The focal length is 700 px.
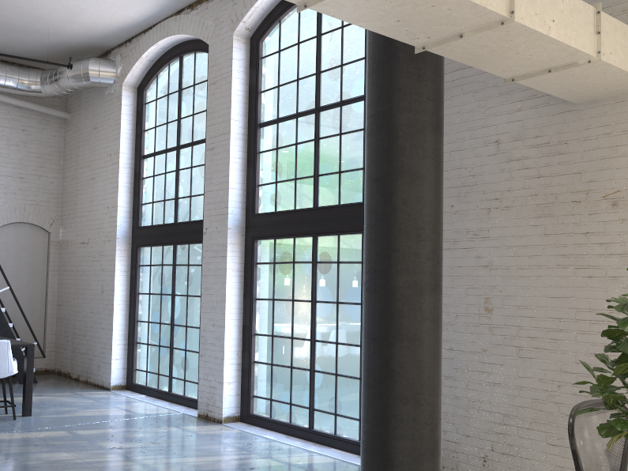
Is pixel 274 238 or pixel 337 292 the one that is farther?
pixel 274 238

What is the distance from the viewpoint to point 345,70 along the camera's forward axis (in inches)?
296

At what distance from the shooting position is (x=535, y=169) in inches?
212

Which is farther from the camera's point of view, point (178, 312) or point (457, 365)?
point (178, 312)

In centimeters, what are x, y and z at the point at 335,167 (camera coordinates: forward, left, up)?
(753, -23, 73)

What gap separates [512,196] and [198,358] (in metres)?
5.27

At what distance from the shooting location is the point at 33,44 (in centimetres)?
1110

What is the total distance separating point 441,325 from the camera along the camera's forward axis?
4630 millimetres

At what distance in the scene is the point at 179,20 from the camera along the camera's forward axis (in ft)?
31.6

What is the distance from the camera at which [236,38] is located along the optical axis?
863cm

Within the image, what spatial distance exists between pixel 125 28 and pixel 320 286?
5400 mm

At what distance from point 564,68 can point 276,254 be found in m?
4.53

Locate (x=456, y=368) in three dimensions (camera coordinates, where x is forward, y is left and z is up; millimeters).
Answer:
(5803, -1167, -1095)

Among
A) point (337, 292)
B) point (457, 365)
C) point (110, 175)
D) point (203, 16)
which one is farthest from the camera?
point (110, 175)

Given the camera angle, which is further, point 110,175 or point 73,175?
point 73,175

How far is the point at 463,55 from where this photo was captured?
13.5 feet

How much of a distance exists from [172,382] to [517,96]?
6383 millimetres

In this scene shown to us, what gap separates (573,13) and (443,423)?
3397mm

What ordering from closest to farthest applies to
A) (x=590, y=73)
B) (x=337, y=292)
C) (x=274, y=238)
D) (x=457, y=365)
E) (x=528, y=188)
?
(x=590, y=73)
(x=528, y=188)
(x=457, y=365)
(x=337, y=292)
(x=274, y=238)

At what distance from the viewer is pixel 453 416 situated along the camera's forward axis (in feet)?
19.0

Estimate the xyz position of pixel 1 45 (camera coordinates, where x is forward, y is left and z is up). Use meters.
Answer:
(11.15, 5.05, 3.07)

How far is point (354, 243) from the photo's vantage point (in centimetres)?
724

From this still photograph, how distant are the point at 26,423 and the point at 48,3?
18.2 ft
